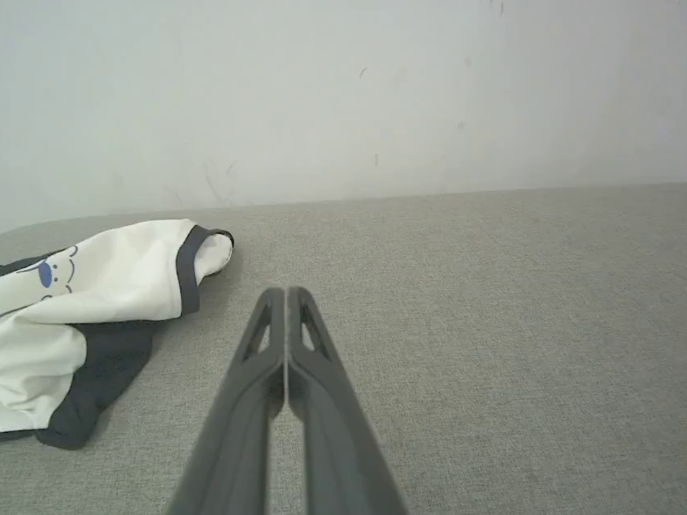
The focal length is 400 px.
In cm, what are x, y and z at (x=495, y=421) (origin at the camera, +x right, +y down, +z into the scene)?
(8.7, 9.5, 24.6)

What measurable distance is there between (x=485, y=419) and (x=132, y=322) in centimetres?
23.2

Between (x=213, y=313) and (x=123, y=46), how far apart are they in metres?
0.41

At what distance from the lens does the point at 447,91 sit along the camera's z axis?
0.58 m

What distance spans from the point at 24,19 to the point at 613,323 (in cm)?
70.7

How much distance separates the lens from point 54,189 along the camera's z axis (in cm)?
58.3

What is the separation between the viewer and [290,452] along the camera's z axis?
22.6 cm

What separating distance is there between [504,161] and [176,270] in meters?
0.56

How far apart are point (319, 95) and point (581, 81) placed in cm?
38.1

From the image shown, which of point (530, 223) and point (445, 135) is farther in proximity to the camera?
point (445, 135)

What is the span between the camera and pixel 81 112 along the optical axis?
20.59 inches

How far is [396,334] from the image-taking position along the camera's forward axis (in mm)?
293

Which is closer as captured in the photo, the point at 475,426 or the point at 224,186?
the point at 475,426

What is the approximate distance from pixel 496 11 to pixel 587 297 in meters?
0.40

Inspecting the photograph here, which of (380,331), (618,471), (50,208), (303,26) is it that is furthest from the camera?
(50,208)

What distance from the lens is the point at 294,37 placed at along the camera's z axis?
20.08 inches

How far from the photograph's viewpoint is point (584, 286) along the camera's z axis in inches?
13.51

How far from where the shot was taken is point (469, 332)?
297mm

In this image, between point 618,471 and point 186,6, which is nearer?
point 618,471

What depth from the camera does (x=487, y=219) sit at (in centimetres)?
44.2

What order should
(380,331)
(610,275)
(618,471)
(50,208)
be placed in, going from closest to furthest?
(618,471) → (380,331) → (610,275) → (50,208)

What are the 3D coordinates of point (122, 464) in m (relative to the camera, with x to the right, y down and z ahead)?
(-0.126, 0.118, 0.218)

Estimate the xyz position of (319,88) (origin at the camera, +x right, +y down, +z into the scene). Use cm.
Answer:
(-3.4, -23.6, 55.4)
